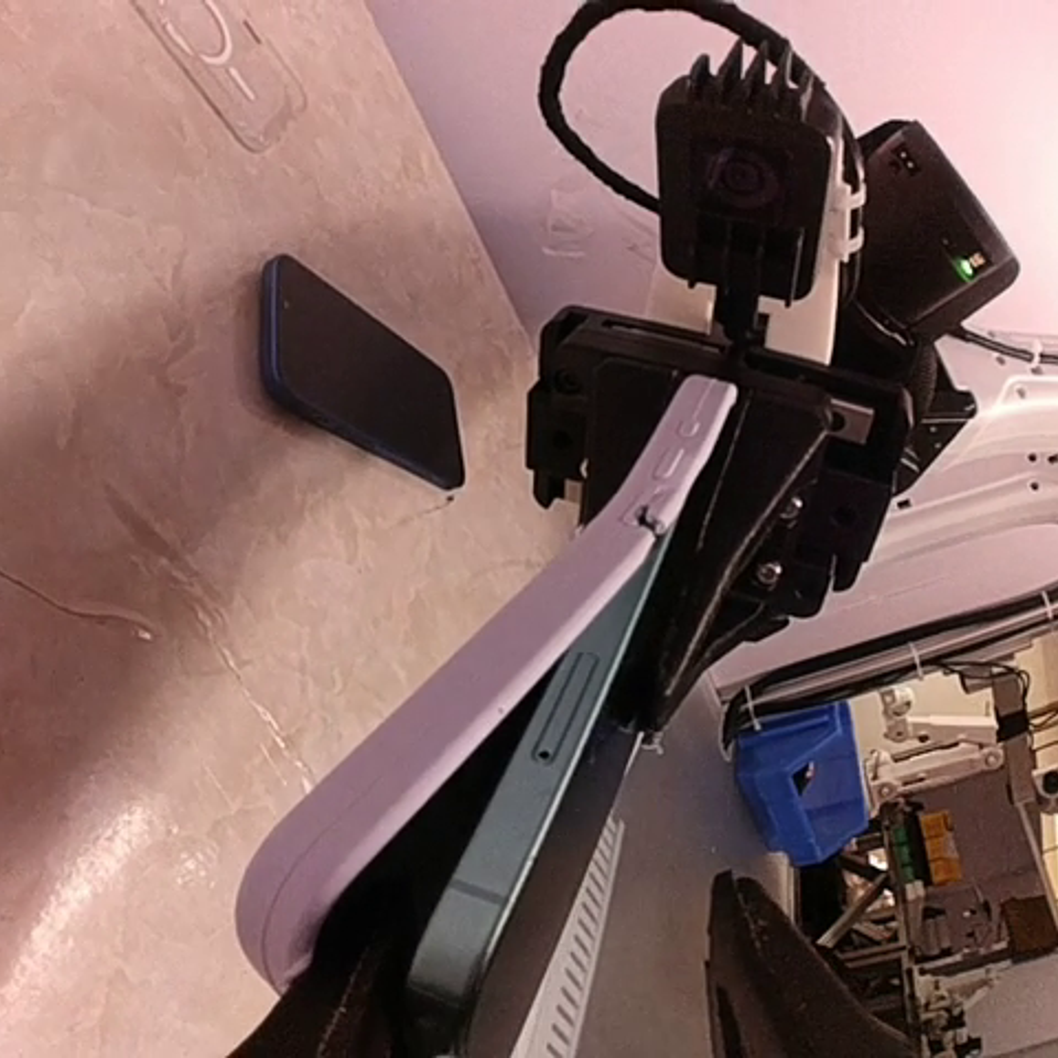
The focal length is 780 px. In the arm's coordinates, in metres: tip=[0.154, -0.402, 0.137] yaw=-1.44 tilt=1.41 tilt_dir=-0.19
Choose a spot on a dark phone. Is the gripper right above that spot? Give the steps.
Dark phone: pixel (338, 369)
Spot straight below the gripper: (61, 938)
Gap right in the picture: about 0.027 m
Gap up in the picture: about 0.241 m
Picture right, in the arm's axes = (cos(yaw), sin(yaw)) = (cos(-1.44), sin(-1.44)) = (0.130, -0.991)
Picture up, in the arm's axes = (-sin(yaw), cos(yaw)) = (0.991, 0.130)
Move = gap right * picture right + gap up * picture up = 0.027 * (0.130, -0.991) + 0.241 * (0.991, 0.130) = (0.242, 0.005) m
Target = tip + move = (0.154, -0.402) + (0.242, 0.005) = (0.396, -0.397) m
Distance to move = sqrt(0.242^2 + 0.005^2) = 0.242 m
Lined up (within 0.02 m)? 0.242 >= 0.02, so no
